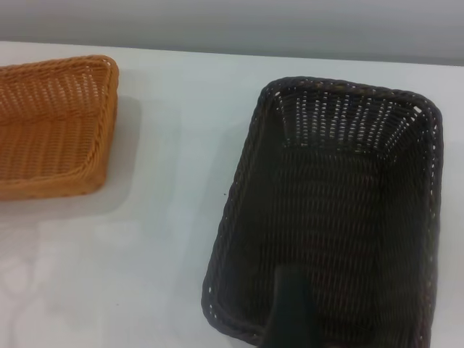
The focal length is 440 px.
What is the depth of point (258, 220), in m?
0.51
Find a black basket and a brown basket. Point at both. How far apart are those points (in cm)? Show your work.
Black basket: pixel (341, 209), depth ≈ 52.3 cm
Brown basket: pixel (55, 127), depth ≈ 65.0 cm
Difference in the image plane ≈ 40.2 cm
Depth difference = 65.0 − 52.3 = 12.7 cm
Straight-line distance = √(difference in the image plane² + depth difference²) = √(40.2² + 12.7²) = 42.2 cm
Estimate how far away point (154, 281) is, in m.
0.52
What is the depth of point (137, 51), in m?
0.74
